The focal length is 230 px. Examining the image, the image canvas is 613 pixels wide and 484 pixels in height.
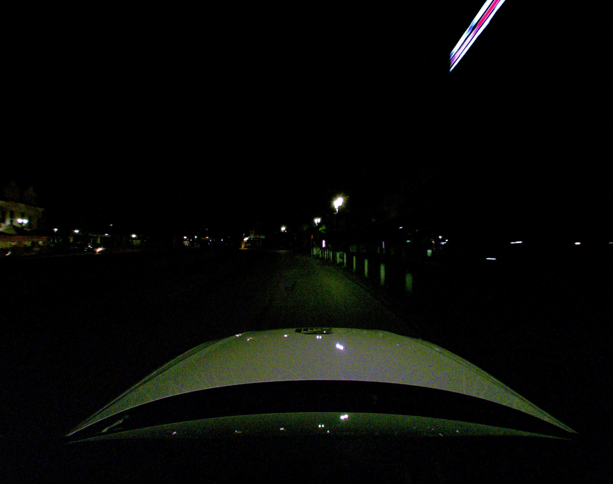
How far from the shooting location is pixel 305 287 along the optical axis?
26.8 feet

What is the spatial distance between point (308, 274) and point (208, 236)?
6211 cm

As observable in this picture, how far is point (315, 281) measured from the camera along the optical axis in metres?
9.27

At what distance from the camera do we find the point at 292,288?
783 cm

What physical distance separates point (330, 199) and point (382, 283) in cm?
2677

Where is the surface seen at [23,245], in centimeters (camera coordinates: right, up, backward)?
(-3180, -56, -2542)

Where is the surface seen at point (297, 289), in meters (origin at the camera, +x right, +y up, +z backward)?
(-0.43, -1.62, -7.68)

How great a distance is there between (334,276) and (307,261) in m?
8.40

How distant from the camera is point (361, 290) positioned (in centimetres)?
730

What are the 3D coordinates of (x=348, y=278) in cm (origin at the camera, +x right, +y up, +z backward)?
(164, -162, -990)

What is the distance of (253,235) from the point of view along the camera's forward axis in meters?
71.0

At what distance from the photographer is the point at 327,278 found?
9.99 metres

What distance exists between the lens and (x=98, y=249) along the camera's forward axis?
164ft

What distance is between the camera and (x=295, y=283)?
881 centimetres

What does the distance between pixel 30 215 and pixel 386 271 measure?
5482 cm

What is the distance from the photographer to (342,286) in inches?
317

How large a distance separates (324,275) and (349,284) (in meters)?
2.43
